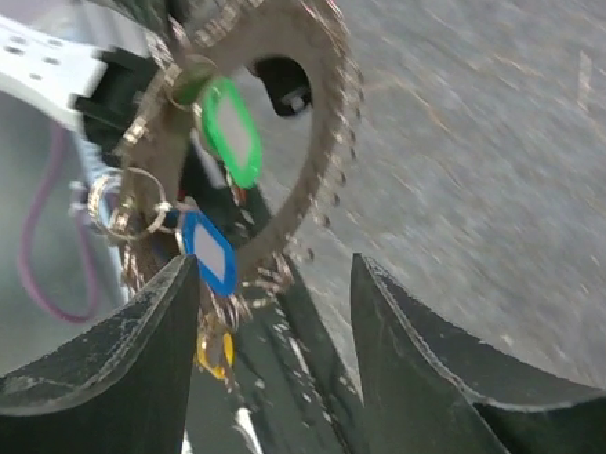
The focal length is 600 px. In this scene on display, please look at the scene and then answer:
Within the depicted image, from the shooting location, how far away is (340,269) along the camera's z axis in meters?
0.526

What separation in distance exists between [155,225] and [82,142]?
499 millimetres

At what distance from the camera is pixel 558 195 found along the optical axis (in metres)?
0.511

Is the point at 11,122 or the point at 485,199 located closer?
the point at 485,199

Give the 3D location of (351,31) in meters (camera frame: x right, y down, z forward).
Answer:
(0.051, -0.210, 0.628)

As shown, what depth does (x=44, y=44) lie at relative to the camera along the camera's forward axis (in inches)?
18.31

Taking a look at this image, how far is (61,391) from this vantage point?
0.071 meters

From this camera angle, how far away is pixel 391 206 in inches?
21.23

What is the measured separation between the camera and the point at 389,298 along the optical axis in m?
0.113

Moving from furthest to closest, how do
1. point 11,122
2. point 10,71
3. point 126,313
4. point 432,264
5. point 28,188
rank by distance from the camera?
point 11,122
point 28,188
point 432,264
point 10,71
point 126,313

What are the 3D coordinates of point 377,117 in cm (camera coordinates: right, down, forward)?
(7.2, -10.7, 57.8)

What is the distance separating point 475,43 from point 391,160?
0.154m

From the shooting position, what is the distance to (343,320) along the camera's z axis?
506 mm

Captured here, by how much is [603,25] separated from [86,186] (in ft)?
1.770

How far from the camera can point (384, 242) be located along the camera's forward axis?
52.7 cm

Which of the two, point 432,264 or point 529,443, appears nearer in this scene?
point 529,443

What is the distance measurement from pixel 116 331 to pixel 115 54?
43.1 centimetres

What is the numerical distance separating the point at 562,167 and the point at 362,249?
0.187 meters

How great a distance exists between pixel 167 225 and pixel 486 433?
0.157 metres

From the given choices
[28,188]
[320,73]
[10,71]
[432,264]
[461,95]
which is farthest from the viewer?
[28,188]

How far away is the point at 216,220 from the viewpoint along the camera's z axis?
0.566 m

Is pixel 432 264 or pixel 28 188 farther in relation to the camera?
pixel 28 188

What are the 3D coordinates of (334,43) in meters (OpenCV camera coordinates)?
(0.011, -0.062, 0.200)
